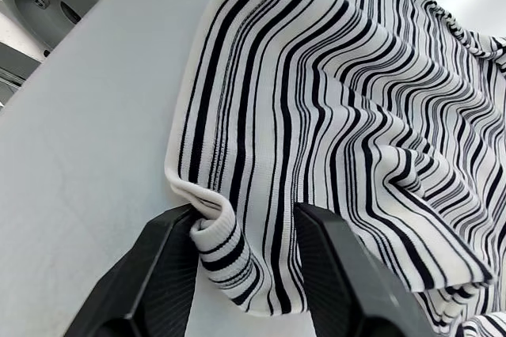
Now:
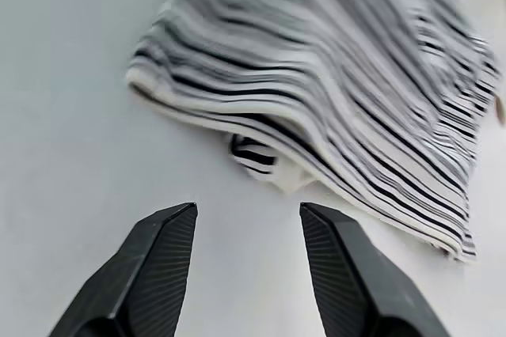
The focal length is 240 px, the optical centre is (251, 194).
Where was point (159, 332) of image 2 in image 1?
on the gripper
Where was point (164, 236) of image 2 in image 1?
on the gripper
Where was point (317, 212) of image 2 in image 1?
on the gripper
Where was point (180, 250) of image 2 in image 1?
on the gripper
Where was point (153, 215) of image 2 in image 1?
on the gripper
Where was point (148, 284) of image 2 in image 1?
on the gripper
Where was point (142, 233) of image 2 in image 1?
on the gripper
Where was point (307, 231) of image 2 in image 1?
on the gripper
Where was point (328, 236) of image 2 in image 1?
on the gripper
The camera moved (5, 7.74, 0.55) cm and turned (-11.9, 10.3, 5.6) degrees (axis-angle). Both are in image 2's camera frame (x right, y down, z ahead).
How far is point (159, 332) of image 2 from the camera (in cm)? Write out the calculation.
Match in image 1: it moves with the camera, so can't triangulate
Depth ≈ 6.5 cm
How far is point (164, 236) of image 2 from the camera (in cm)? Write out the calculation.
Match in image 1: it moves with the camera, so can't triangulate
Depth ≈ 6.8 cm
